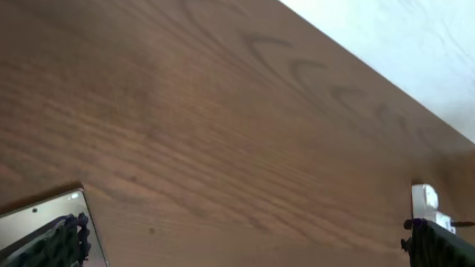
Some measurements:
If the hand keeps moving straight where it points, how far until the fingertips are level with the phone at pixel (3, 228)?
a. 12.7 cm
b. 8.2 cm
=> a
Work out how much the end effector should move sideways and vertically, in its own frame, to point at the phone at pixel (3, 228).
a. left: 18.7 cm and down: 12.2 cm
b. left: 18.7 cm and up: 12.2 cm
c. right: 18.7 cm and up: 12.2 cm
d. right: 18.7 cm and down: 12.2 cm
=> a
